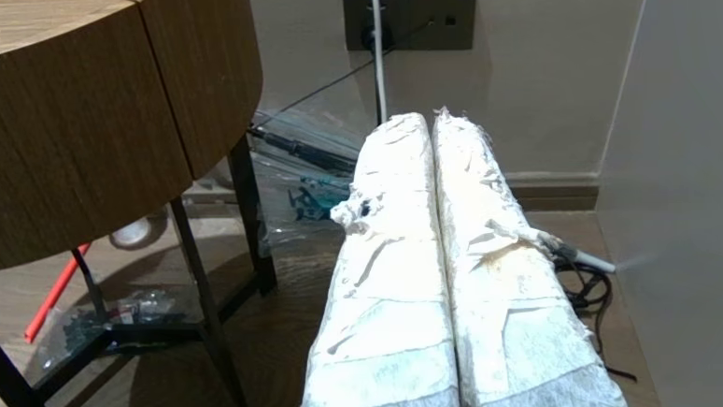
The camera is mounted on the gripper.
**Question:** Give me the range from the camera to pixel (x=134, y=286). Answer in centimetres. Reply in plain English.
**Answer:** Around 97.5 cm.

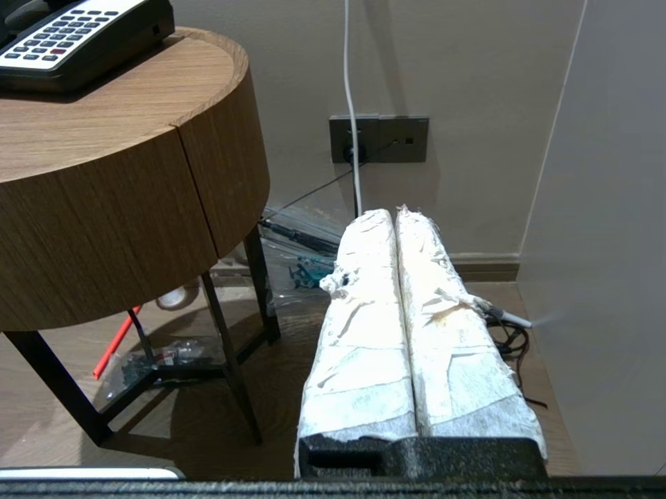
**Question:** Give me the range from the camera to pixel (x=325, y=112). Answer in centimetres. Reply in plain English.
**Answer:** Around 78.7 cm.

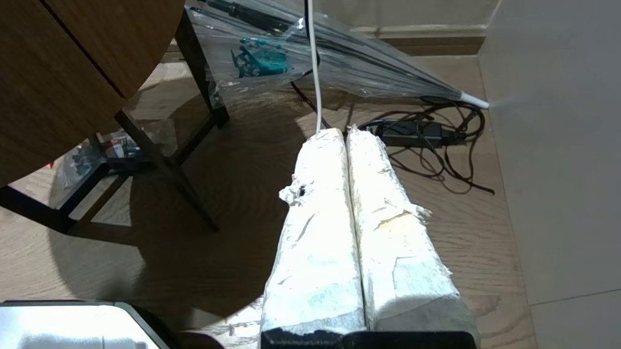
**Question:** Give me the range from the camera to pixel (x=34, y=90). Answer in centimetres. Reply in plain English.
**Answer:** Around 25.5 cm.

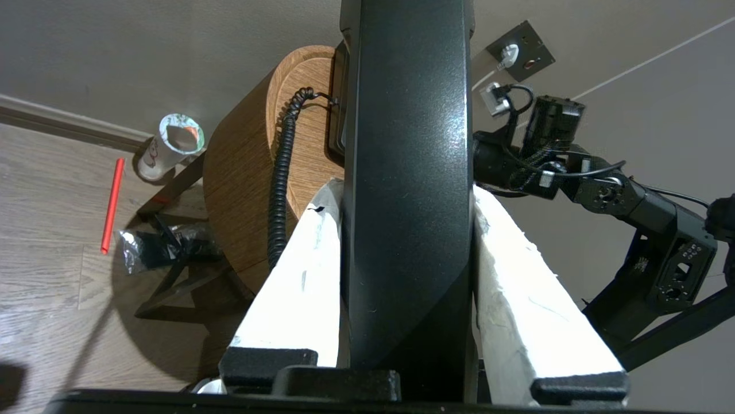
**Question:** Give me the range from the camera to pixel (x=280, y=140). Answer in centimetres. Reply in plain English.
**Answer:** Around 42.1 cm.

